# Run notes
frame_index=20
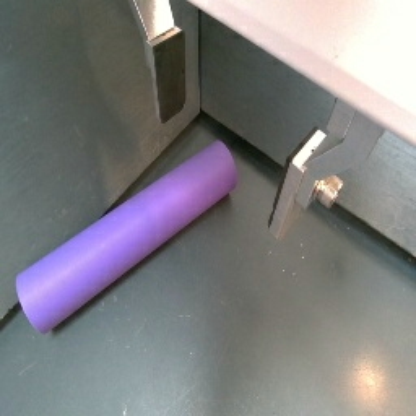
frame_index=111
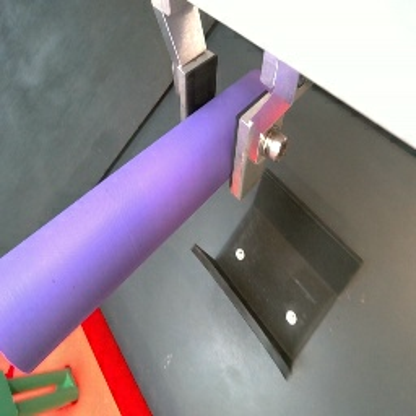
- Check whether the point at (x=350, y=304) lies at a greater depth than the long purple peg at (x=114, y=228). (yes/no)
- Yes.
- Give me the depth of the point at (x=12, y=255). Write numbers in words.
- Four inches.
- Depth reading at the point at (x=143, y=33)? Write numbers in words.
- Fifteen inches.
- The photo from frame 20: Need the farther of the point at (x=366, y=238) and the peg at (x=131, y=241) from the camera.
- The point at (x=366, y=238).
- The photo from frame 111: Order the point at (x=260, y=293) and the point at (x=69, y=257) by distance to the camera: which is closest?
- The point at (x=69, y=257).
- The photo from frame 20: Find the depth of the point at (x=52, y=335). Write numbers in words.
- Six inches.
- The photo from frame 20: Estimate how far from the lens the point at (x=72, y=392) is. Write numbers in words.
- Six inches.
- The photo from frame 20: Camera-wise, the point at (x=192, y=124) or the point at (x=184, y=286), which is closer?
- The point at (x=184, y=286).
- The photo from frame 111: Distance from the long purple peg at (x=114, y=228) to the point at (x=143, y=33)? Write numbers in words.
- Thirteen inches.
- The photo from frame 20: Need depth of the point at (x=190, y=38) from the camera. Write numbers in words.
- Nine inches.
